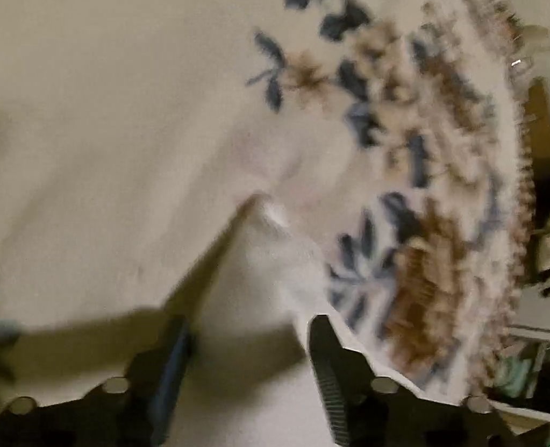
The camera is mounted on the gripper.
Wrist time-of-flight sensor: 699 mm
[request] Kindly provide the distance between the surface at 138,4 and the floral blanket at 84,86.
[reply] The surface at 138,4 and the floral blanket at 84,86 are 4.5 centimeters apart.
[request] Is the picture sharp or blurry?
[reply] It is rather blurry, with soft edges across much of the fabric.
[request] Which lies at a shorter distance from the camera: the surface at 416,377 or the surface at 138,4?
[reply] In the comparison between the surface at 416,377 and the surface at 138,4, the closer to the camera is the surface at 138,4.
[request] What depth would a depth sensor at the camera report for the floral blanket at 84,86?
[reply] The floral blanket at 84,86 lies at roughly 10.0 centimeters from the camera.
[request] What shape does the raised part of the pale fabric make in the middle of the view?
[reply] It rises into a pointed peak, a bit like a small tent.
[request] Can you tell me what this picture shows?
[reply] A dark two-fingered gripper is positioned over a pale cloth with blue and brown flowers, with a fold of the cloth bunched up between its fingers.
[request] Distance of the surface at 61,326 from camera < 4.9 centimeters?
[reply] no
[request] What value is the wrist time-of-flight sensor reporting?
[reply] 699 mm
